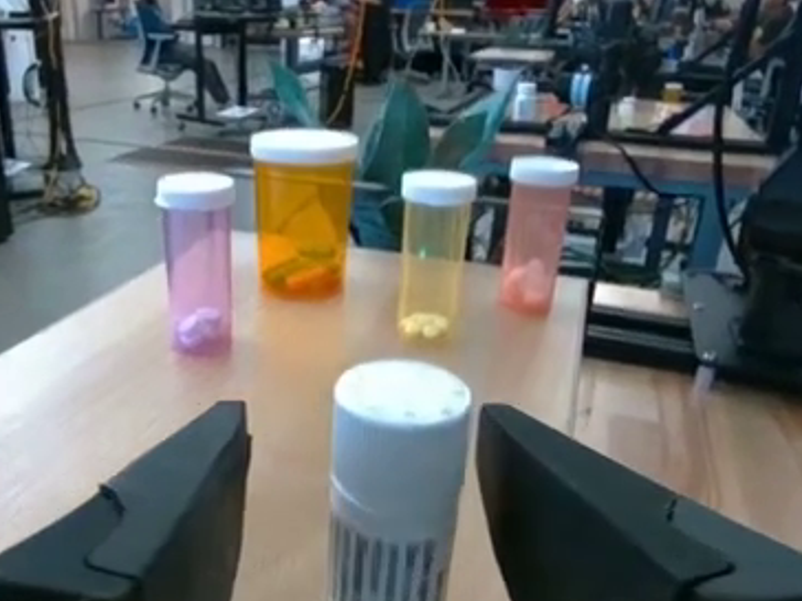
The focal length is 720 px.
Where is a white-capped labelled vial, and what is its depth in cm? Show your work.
Location: (402, 421)
Opposite edges: (332, 531), (453, 535)
Size in the image = √((453 - 332)² + (535 - 531)²) = 121 px
True size ≈ 1.5 cm
Distance = focal length × true size / size in the image = 720 × 1.5 / 121 = 8.9 cm
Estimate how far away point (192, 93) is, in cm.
599.1
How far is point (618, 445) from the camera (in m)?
0.480
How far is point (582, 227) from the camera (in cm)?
305.0
